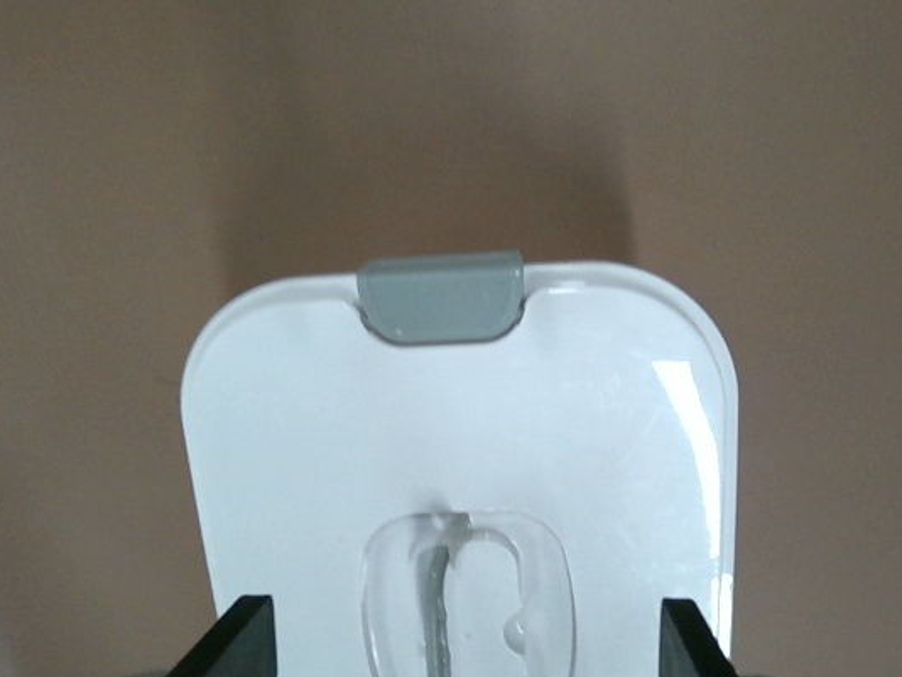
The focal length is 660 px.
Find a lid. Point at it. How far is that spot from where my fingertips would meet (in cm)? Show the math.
Where the fingertips would meet: pixel (467, 632), depth ≈ 16.4 cm
Lid: pixel (463, 458), depth ≈ 27.5 cm
Forward = object depth - fingertip depth = 27.5 - 16.4 = 11.1 cm
Right of the fingertips ≈ -0.9 cm
Down from the fingertips ≈ -3.2 cm
Distance = sqrt(forward^2 + right^2 + down^2) = sqrt(11.1^2 + (-0.9)^2 + (-3.2)^2) = 11.6 cm
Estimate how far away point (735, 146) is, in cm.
38.0
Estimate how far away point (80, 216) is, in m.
0.40
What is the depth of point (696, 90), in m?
0.37
